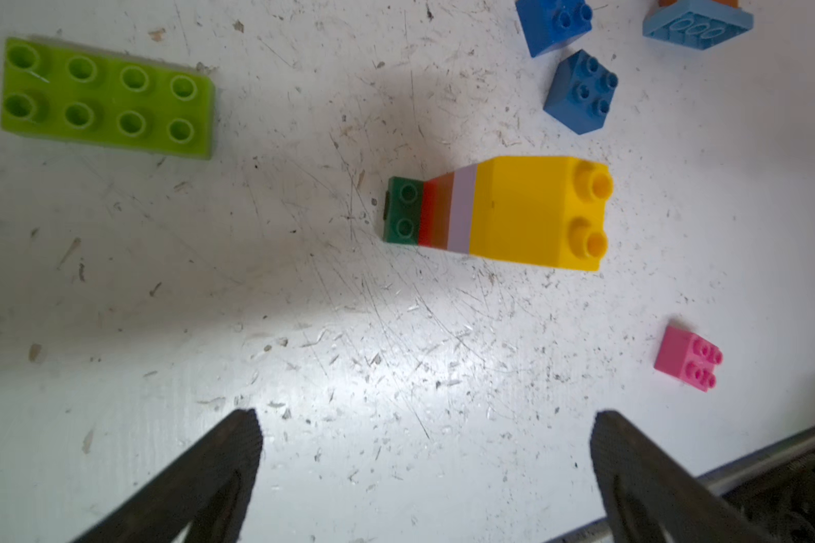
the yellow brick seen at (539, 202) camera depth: 0.105 meters
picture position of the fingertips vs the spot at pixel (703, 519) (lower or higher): higher
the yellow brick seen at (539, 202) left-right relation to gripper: right
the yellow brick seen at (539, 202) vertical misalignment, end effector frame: 0.049 meters up
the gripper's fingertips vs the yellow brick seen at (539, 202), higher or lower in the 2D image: lower
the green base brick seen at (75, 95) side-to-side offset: 0.132 meters to the left
